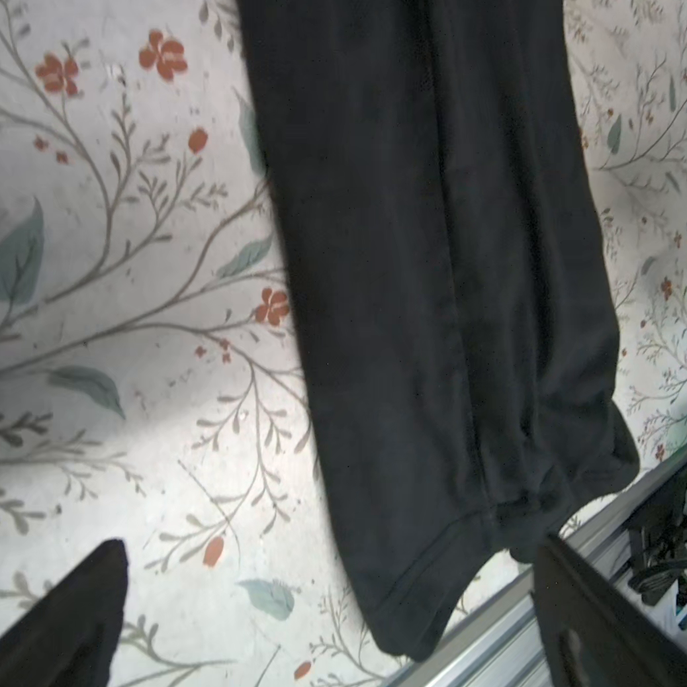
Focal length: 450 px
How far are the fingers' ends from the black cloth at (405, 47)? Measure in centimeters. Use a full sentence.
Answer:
The black cloth at (405, 47) lies roughly 20.3 cm from the fingertips.
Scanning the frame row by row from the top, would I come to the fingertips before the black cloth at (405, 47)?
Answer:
No.
